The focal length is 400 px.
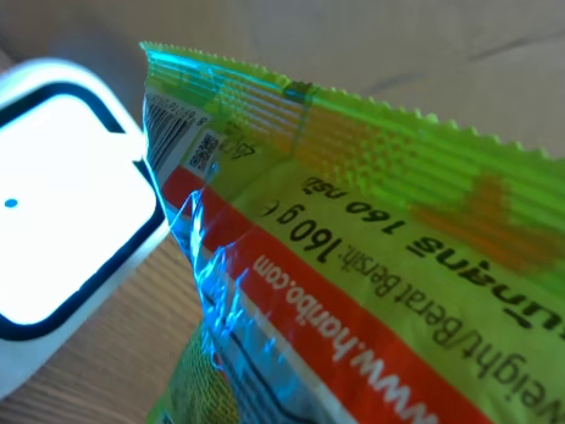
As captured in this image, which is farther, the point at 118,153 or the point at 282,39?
the point at 282,39

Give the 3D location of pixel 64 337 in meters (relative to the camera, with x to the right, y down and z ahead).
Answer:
(-0.076, 0.044, 0.144)

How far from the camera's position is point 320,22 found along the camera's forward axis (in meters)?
0.198

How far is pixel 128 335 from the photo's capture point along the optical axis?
0.796 ft

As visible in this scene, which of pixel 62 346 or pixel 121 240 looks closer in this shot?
pixel 121 240

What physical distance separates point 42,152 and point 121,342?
0.460 ft

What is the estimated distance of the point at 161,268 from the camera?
27.2 centimetres

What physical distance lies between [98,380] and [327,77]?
207 mm

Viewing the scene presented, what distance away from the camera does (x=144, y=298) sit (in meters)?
0.257

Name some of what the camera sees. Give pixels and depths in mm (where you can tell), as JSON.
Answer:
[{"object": "bag", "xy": [443, 227]}, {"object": "small barcode", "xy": [172, 121]}, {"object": "lit white scanner", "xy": [22, 227], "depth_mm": 132}]

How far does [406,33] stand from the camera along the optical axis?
19.3cm

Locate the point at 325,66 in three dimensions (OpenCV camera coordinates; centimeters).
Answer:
(2.4, -7.9, 21.5)

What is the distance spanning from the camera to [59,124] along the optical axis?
0.138 m

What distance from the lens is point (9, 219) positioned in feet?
0.426

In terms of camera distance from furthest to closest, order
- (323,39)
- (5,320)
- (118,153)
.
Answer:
(323,39), (118,153), (5,320)

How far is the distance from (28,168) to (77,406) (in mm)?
138

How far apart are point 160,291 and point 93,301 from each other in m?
0.120

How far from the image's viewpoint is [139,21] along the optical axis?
211 mm
